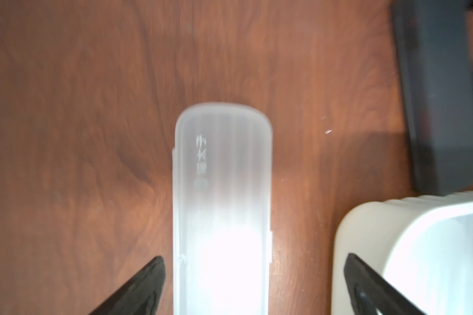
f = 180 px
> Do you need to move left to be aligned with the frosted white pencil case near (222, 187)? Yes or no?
yes
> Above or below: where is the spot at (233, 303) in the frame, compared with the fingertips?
below
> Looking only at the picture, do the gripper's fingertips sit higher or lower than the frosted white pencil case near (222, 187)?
lower
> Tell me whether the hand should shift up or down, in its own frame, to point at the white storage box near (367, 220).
down
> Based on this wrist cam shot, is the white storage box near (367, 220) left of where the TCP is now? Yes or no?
no
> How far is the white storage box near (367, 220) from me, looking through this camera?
approximately 156 millimetres
